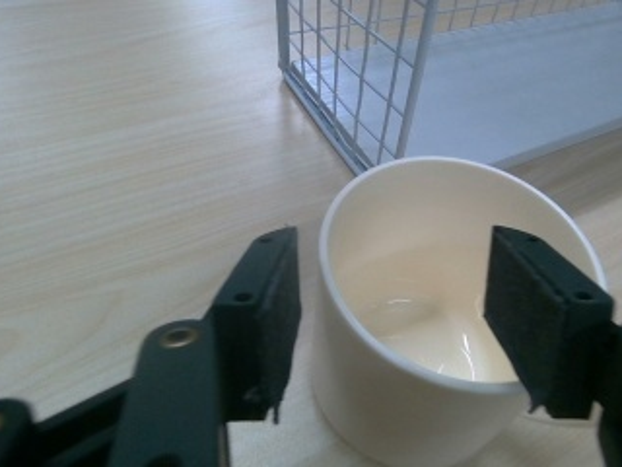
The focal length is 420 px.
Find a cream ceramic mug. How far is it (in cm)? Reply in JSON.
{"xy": [420, 394], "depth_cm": 11.1}
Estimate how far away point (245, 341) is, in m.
0.071
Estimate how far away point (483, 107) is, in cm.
30.3
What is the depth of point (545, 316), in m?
0.077
